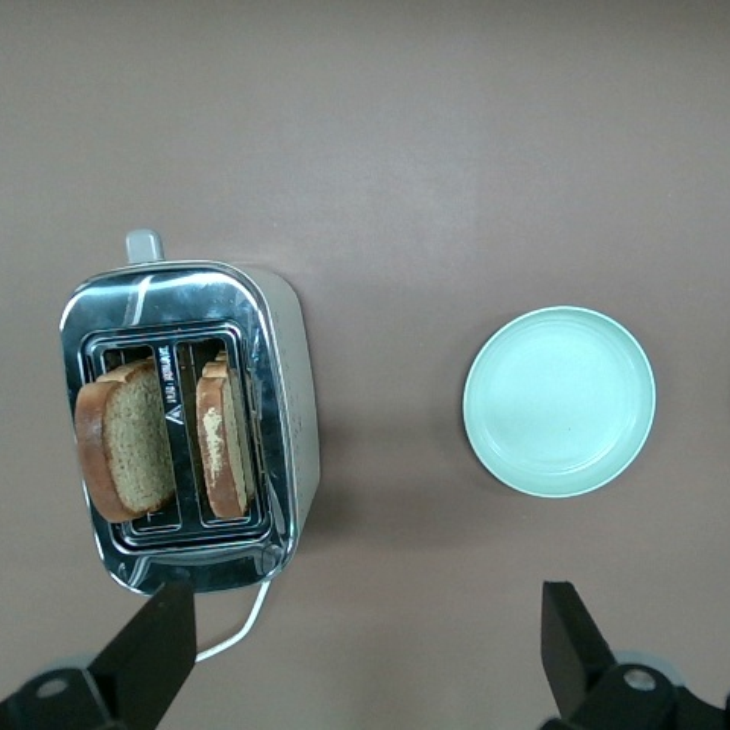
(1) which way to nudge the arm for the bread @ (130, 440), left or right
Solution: left
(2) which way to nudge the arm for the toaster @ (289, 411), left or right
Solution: left
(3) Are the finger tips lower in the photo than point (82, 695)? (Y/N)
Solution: N
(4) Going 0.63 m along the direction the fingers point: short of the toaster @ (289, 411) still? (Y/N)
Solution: N
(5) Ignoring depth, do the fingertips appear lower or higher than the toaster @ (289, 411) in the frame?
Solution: lower
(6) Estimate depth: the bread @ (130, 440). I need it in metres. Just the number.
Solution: 0.406
